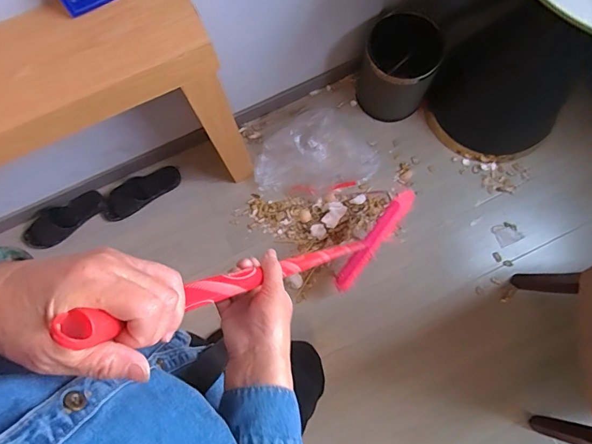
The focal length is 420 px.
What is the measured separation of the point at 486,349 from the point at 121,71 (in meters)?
1.10

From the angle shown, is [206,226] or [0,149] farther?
[206,226]

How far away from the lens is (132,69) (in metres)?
0.70

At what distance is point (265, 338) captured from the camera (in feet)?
1.30

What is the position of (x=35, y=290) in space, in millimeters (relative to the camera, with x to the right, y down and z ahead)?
(-145, 38, 235)

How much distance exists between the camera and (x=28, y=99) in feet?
2.25

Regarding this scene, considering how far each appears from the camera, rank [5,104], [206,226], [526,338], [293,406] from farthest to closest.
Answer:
[206,226], [526,338], [5,104], [293,406]

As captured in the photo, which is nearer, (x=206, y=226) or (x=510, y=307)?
(x=510, y=307)

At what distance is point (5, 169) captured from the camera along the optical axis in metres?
1.11

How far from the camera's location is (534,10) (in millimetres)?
1034

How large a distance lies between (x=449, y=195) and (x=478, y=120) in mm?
235

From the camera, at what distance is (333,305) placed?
122.1cm

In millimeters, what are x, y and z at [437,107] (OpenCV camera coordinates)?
(431, -347, 1257)

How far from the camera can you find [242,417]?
0.36 metres

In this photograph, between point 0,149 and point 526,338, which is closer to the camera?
point 0,149

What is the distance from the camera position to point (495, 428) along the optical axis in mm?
1083

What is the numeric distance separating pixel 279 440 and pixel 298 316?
88.3 cm

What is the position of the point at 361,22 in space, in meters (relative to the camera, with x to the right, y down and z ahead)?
(0.178, -0.539, 1.119)

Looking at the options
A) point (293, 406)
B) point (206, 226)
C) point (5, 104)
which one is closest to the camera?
point (293, 406)

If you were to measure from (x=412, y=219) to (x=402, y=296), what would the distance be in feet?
0.76

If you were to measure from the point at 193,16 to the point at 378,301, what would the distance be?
86.0cm

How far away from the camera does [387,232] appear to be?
1102 millimetres

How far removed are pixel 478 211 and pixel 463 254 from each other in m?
0.14
